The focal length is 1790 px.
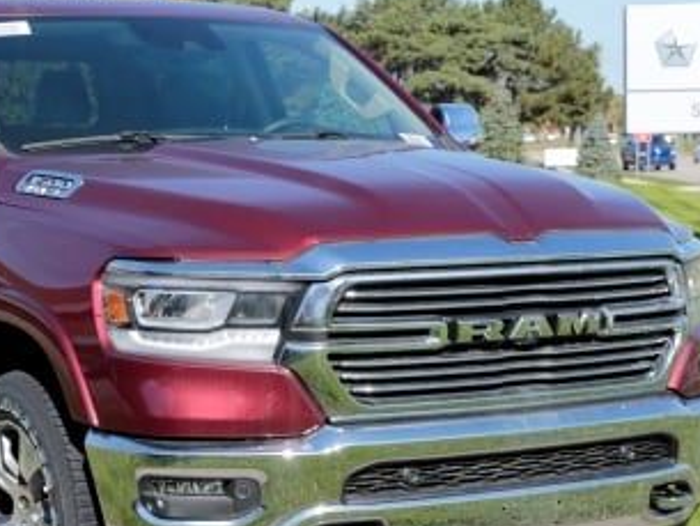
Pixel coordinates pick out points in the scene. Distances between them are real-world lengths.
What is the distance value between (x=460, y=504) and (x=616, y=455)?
1.94ft

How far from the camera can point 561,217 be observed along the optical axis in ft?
16.4

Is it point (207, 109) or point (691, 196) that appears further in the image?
point (691, 196)

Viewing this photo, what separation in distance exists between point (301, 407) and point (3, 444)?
1.13 m

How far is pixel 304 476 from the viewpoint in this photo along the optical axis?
175 inches

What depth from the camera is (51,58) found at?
235 inches

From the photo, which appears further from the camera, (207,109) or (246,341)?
(207,109)

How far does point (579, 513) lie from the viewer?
488 centimetres

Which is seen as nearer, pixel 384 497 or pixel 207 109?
pixel 384 497

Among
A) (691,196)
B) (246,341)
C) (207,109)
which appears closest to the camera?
(246,341)

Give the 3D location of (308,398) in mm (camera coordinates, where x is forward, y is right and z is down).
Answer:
(4497, -104, 340)

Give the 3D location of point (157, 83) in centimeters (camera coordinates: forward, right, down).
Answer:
(608, -66, -61)

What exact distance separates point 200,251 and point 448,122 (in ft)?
7.85

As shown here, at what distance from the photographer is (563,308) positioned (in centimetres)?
487

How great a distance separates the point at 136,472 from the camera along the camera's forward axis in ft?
14.8

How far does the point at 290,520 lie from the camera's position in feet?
14.7

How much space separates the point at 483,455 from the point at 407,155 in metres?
1.30

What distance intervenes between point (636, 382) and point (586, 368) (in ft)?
0.63

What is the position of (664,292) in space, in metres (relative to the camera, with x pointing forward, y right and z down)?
(5.14, 0.90, 0.09)

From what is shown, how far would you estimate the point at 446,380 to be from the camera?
467 cm

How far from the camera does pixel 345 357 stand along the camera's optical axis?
454 centimetres

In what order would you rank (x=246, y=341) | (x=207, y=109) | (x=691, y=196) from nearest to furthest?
(x=246, y=341), (x=207, y=109), (x=691, y=196)

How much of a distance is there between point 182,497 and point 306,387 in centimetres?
42
